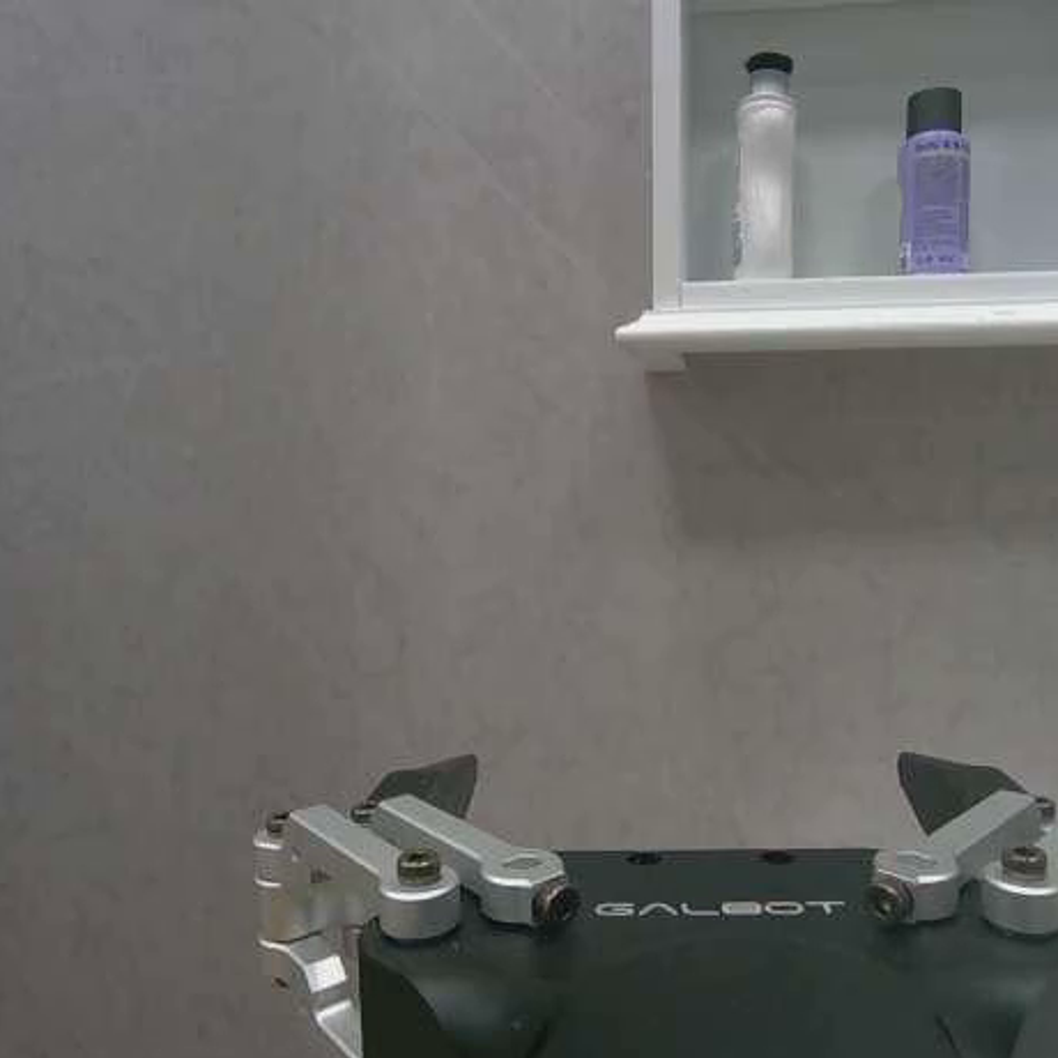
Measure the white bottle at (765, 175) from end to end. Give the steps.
Physical span ≈ 14.2 cm
Opposite edges: (764, 277), (767, 54)
Span in the image = √((767 − 764)² + (277 − 54)²) = 223 px
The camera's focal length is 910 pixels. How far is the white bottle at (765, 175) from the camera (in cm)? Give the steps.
Distance = focal length × physical span / span in the image = 910 × 14.2 / 223 = 57.9 cm
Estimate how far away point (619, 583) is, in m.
0.675
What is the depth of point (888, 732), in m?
0.659
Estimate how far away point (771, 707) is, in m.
0.669
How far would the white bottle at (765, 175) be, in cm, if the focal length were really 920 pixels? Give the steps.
Distance = focal length × physical span / span in the image = 920 × 14.2 / 223 = 58.6 cm
